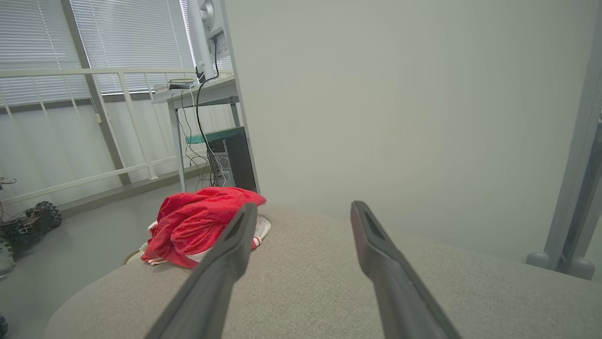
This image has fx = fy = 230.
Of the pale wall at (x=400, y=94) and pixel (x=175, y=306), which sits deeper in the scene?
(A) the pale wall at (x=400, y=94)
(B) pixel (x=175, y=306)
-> (A)
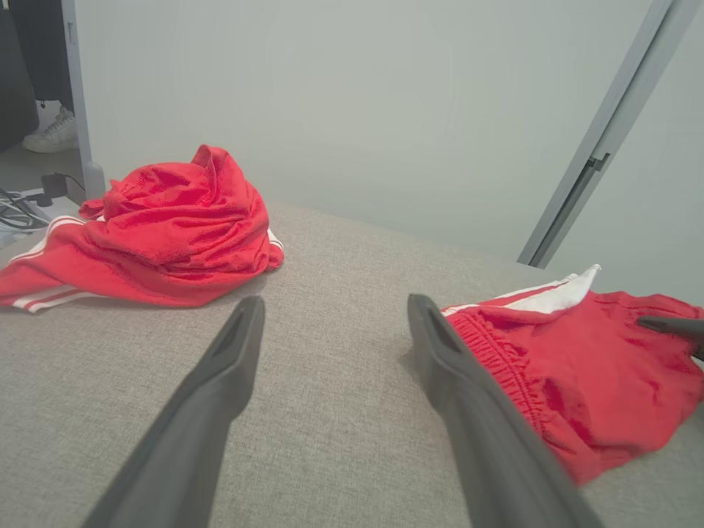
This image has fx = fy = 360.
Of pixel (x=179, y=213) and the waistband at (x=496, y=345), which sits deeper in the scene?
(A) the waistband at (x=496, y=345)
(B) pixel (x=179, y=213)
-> (B)
